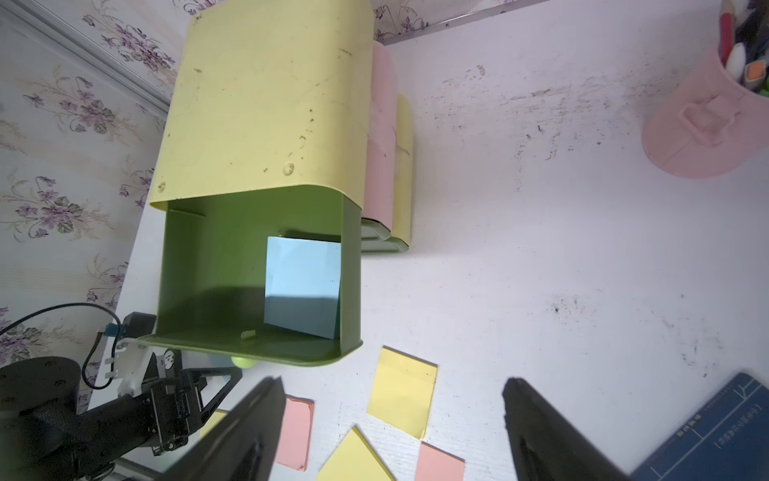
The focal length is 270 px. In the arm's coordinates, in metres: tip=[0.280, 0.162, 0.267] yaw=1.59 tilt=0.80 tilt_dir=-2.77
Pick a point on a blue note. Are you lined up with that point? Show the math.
Blue note: pixel (302, 277)
Spot straight below the gripper: (457, 343)
Error right in the image ≈ -0.117 m
Error up in the image ≈ 0.056 m
Image right, in the arm's axes = (cos(yaw), sin(yaw)) = (cos(1.59), sin(1.59)) = (-0.019, 1.000)
Image up, in the arm's axes = (-sin(yaw), cos(yaw)) = (-1.000, -0.019)
Move = error right · image right + error up · image up = -0.117 · (-0.019, 1.000) + 0.056 · (-1.000, -0.019) = (-0.054, -0.118) m
Goal = tip + move = (0.280, 0.162) + (-0.054, -0.118) = (0.226, 0.044) m
Distance to move = √((-0.054)² + (-0.118)²) = 0.130 m
Lined up (within 0.02 m)? 0.130 ≥ 0.02, so no
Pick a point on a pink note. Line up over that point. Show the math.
Pink note: pixel (292, 453)
Spot straight below the gripper: (457, 343)
Error right in the image ≈ -0.229 m
Error up in the image ≈ -0.141 m
Image right, in the arm's axes = (cos(yaw), sin(yaw)) = (cos(1.59), sin(1.59)) = (-0.019, 1.000)
Image up, in the arm's axes = (-sin(yaw), cos(yaw)) = (-1.000, -0.019)
Move = error right · image right + error up · image up = -0.229 · (-0.019, 1.000) + (-0.141) · (-1.000, -0.019) = (0.145, -0.226) m
Goal = tip + move = (0.280, 0.162) + (0.145, -0.226) = (0.425, -0.064) m
Distance to move = √(0.145² + (-0.226)²) = 0.269 m
Lined up to begin with (within 0.02 m)? 0.269 ≥ 0.02, so no
